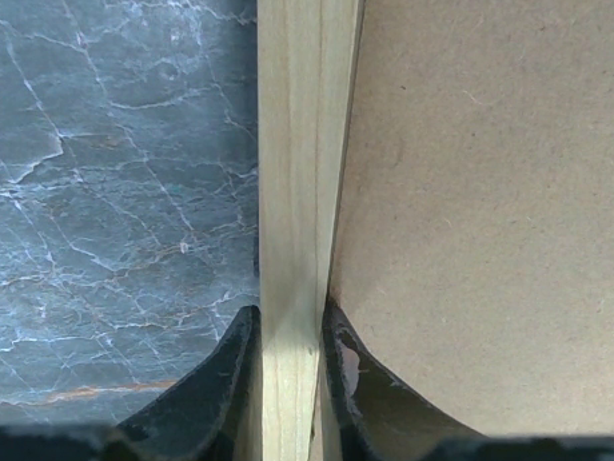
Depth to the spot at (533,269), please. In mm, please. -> Approximately 135 mm.
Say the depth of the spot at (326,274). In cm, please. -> Around 13.1 cm.
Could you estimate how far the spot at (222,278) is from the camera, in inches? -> About 5.9 in.
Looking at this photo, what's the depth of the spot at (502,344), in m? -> I'd say 0.155 m.
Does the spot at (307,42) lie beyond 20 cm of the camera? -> no
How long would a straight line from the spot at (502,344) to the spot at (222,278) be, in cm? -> Roughly 7.7 cm.
